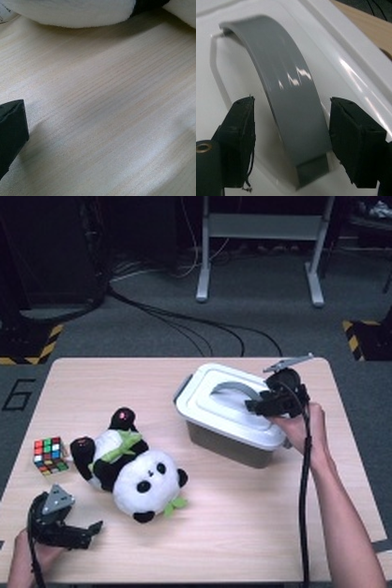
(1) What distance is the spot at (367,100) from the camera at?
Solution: around 0.213 meters
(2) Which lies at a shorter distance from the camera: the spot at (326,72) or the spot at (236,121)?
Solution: the spot at (236,121)
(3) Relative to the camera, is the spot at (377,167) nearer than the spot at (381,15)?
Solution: yep
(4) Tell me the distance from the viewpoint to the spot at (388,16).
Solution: around 1.285 meters
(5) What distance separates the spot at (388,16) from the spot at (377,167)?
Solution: around 1.420 meters
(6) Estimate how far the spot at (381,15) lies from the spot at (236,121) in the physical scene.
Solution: around 1.426 meters
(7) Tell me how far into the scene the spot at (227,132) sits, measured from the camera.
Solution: around 0.071 meters
